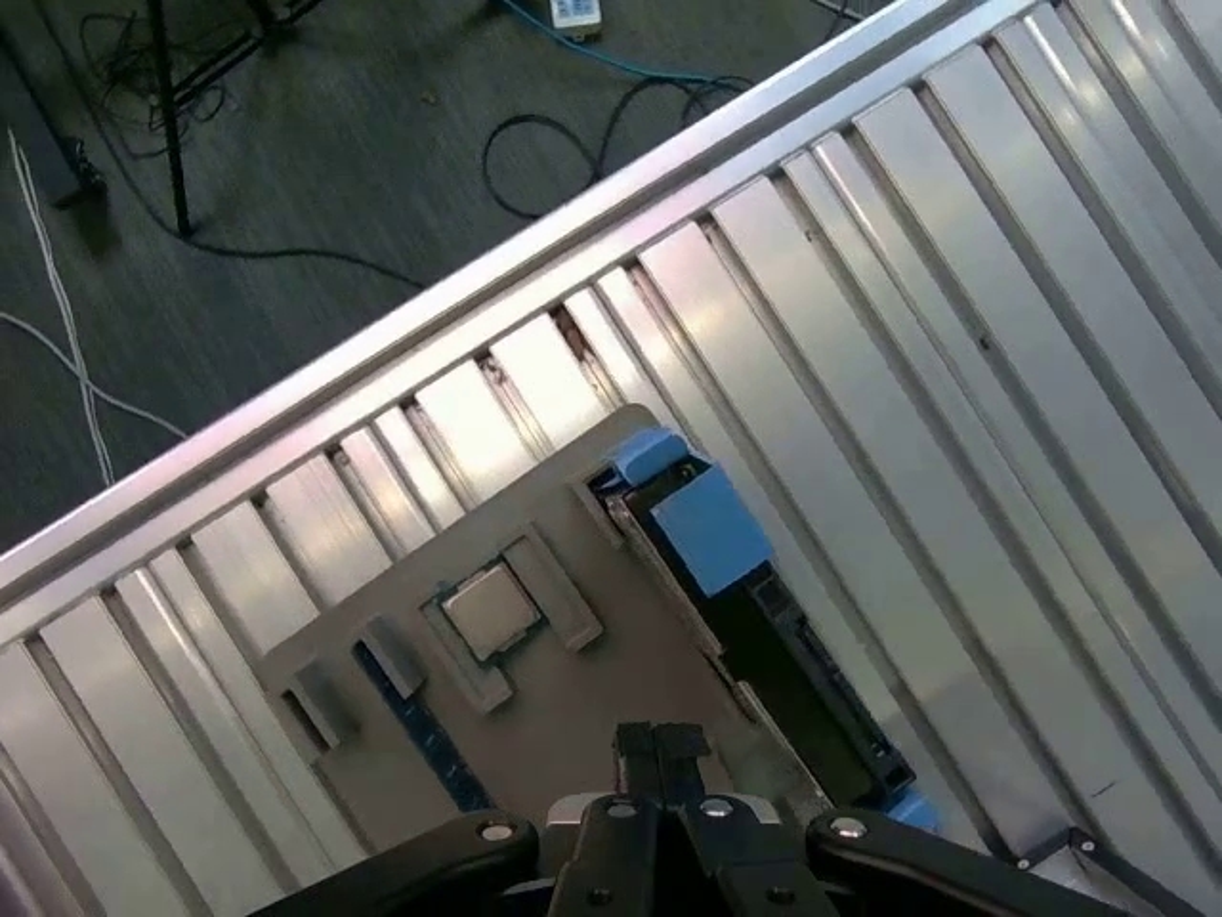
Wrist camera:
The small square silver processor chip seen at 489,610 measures 31 mm across.
